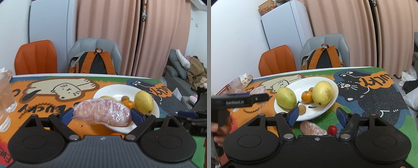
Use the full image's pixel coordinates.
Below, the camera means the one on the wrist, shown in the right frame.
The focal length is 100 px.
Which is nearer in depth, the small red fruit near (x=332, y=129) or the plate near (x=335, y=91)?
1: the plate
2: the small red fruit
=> 2
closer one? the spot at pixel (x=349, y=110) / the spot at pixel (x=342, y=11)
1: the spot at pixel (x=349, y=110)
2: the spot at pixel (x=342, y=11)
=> 1
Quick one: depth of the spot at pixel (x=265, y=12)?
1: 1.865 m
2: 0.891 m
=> 2
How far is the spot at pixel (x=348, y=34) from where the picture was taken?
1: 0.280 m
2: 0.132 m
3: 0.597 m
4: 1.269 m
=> 4
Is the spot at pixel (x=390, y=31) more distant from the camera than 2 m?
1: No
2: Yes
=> 1
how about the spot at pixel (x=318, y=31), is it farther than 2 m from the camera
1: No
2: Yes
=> 1
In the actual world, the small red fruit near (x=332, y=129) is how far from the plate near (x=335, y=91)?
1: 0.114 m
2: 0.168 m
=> 1
